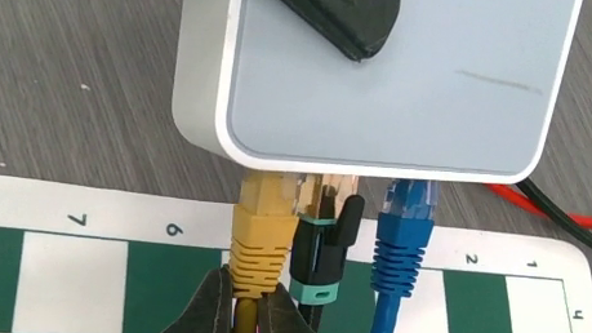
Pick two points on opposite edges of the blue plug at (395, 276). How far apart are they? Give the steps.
Physical span ~ 1.2 cm
Opposite edges: (372, 269), (414, 282)
Span in pixels = sqrt((414 - 372)**2 + (282 - 269)**2) = 44 px
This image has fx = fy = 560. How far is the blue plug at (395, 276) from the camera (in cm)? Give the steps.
Distance from the camera = focal length * physical span / span in pixels = 560 * 1.2 / 44 = 15.3 cm
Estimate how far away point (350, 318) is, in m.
0.24
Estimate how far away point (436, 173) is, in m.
0.13
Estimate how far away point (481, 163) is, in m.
0.14
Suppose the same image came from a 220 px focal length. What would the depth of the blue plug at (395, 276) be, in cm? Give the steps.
Distance from the camera = focal length * physical span / span in pixels = 220 * 1.2 / 44 = 6.0 cm
